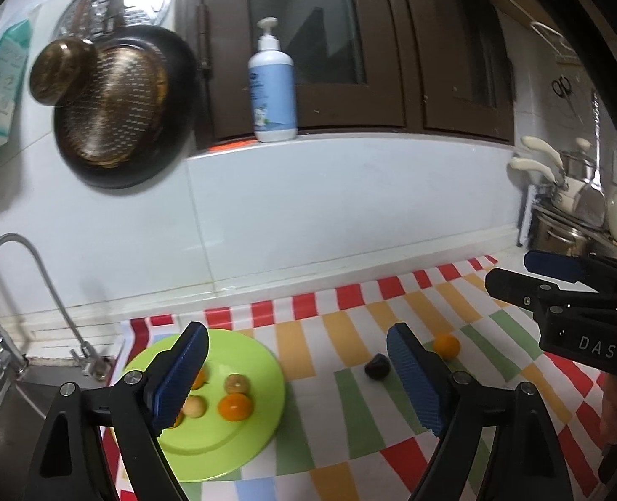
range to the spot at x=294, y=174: 339 mm.
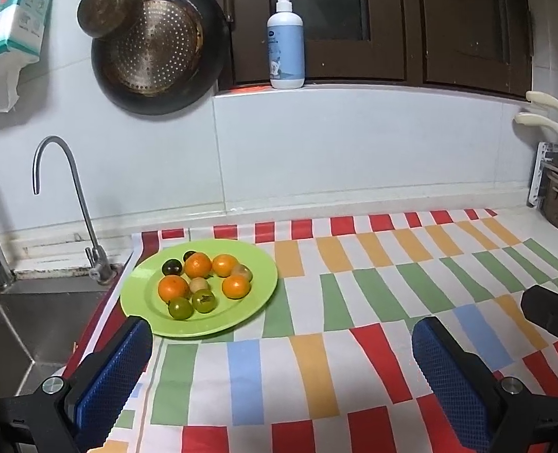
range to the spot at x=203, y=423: 239 mm.
